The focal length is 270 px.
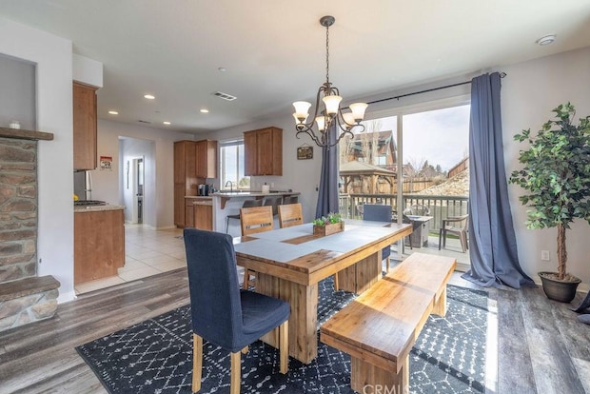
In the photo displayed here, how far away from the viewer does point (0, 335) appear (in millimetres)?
2185

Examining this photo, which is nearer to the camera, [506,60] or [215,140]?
[506,60]

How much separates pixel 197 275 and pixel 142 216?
7.70 m

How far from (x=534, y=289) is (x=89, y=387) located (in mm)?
4223

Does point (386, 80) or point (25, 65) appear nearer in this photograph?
point (25, 65)

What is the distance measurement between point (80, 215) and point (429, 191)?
4738mm

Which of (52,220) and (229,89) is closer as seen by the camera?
(52,220)

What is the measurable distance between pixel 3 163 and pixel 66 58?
1211 mm

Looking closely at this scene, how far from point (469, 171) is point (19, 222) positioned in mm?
5063

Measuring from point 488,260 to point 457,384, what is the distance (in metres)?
2.22

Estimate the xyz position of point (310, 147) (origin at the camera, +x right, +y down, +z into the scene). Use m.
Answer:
(0.30, -0.95, 5.16)

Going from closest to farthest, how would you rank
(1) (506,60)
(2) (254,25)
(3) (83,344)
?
(3) (83,344) < (2) (254,25) < (1) (506,60)

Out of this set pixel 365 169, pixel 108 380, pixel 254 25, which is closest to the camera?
pixel 108 380

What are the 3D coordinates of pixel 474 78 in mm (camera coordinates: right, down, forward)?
(2303, -1522, 3390)

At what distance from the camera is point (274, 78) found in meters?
3.75

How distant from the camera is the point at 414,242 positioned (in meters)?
4.35

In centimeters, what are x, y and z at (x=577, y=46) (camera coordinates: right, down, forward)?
(307, -164, 286)

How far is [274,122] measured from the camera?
5765 mm

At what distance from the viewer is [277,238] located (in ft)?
7.40

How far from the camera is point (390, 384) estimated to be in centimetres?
135

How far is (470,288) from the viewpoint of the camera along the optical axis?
3.10m

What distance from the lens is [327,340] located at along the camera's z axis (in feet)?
4.63

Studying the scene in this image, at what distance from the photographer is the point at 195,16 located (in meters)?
2.39
